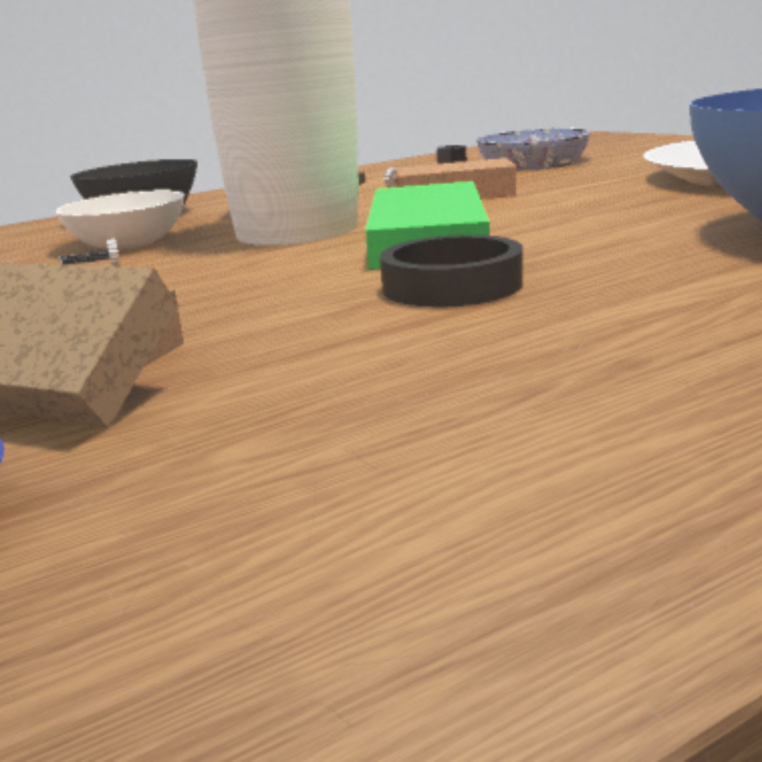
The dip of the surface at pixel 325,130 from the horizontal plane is 88°.
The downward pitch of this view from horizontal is 22°.
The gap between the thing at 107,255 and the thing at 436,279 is 24.3 centimetres.
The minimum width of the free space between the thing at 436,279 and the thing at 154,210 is 26.5 centimetres.
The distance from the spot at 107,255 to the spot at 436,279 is 31.3 centimetres.
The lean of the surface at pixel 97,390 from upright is 0°.
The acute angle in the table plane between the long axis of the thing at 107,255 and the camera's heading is 71°.
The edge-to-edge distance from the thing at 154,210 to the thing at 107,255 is 3.6 centimetres.
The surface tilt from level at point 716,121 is 84°.
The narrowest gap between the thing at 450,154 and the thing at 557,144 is 3.2 centimetres.
